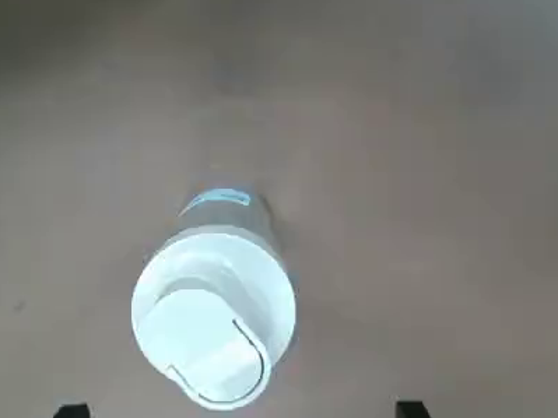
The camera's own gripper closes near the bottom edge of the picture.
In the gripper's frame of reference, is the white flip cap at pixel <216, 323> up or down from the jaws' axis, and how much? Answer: Up by 22 mm.
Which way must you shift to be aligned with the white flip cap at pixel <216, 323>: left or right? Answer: Left.
